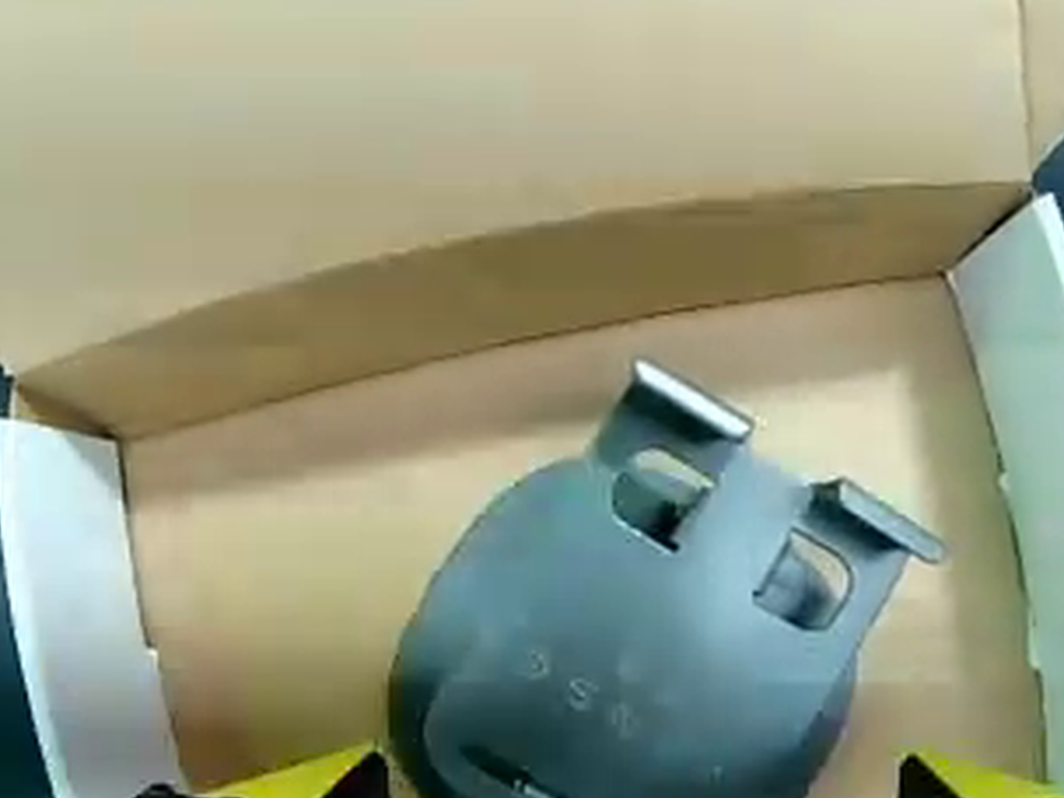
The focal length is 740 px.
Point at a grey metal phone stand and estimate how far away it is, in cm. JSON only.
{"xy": [628, 652], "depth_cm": 11.8}
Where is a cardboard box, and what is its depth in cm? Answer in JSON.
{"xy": [372, 68], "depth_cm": 8.5}
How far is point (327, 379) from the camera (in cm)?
13.3
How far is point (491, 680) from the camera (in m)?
0.12
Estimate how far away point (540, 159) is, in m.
0.10
